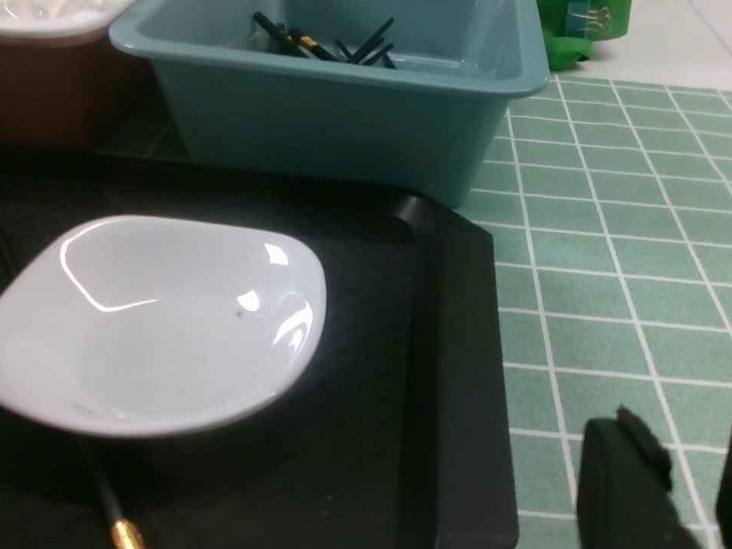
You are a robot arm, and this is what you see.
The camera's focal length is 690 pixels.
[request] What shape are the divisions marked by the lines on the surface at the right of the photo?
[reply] Squares in a grid
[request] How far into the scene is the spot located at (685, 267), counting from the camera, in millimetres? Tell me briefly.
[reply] I'd say 399 mm.
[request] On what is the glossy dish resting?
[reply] The glossy dish is resting on a black tray.
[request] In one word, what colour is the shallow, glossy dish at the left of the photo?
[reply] White
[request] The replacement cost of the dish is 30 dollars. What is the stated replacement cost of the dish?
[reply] 30 dollars
